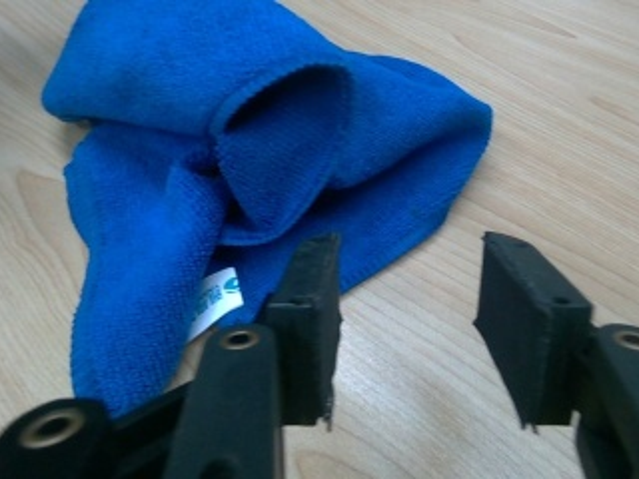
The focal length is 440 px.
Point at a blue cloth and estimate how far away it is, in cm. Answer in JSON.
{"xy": [274, 138], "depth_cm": 14.4}
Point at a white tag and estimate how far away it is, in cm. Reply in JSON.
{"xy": [218, 298], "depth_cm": 15.2}
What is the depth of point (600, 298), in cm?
16.2
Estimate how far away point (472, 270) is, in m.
0.169
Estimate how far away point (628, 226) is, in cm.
18.2
